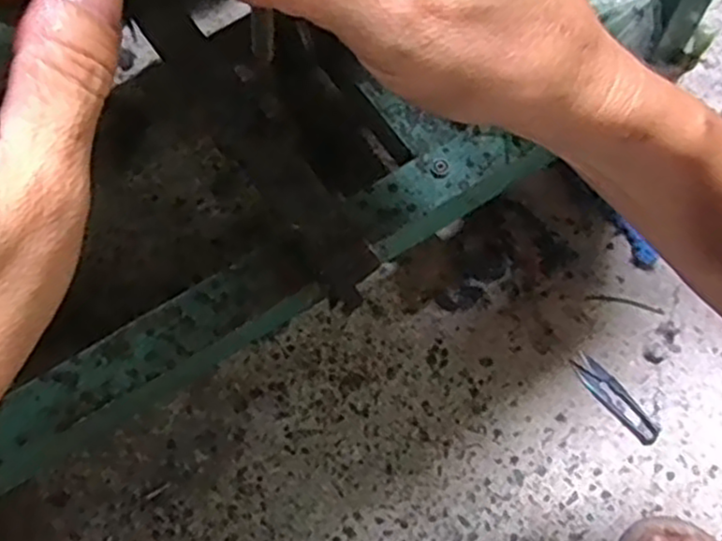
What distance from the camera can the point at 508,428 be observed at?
68.9 cm

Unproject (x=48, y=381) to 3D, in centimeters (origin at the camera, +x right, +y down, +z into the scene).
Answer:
(-24.6, 8.7, 57.5)

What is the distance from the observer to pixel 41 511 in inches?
26.15

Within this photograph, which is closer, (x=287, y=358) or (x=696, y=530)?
(x=696, y=530)

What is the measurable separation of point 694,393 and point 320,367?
352 mm

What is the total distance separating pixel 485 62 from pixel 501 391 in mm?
558

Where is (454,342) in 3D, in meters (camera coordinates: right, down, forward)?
(0.091, 0.070, 0.721)

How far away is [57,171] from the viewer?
0.15m

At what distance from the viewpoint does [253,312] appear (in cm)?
59.6

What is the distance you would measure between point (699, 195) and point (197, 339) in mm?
428

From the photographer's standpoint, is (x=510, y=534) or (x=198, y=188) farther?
(x=198, y=188)

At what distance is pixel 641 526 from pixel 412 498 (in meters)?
0.20

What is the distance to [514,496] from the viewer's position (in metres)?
0.67

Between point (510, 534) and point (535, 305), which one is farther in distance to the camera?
point (535, 305)

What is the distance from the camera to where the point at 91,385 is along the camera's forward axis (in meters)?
0.57

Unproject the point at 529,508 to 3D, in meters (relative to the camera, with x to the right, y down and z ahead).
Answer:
(0.151, 0.213, 0.661)

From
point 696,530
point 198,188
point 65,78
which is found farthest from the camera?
point 198,188

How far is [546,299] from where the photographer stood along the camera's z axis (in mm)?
736

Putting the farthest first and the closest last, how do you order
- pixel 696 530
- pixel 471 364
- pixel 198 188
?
pixel 198 188 → pixel 471 364 → pixel 696 530

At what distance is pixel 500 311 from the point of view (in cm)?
73.3

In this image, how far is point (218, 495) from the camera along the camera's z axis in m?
0.68

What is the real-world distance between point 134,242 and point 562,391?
0.46 meters

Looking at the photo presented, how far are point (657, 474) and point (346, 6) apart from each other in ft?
2.04
